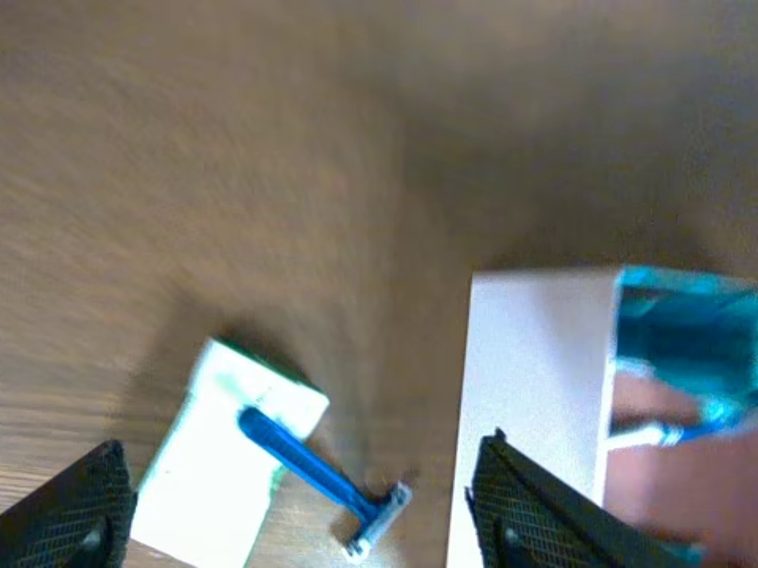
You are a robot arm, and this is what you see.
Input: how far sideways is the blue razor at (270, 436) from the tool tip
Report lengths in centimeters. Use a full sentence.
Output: The side offset from the fingertips to the blue razor at (270, 436) works out to 1.3 cm left.
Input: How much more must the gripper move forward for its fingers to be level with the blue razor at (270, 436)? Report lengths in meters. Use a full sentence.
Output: Along the tool axis, the blue razor at (270, 436) sits beyond the tool tip by 0.083 m.
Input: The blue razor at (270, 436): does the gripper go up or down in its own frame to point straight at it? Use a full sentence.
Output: In the end effector's frame, the vertical direction toward the blue razor at (270, 436) is down.
